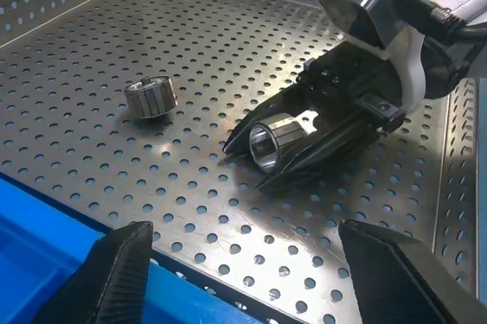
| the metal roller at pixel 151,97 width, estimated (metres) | 0.04 |
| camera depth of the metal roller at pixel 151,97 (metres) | 0.25 |
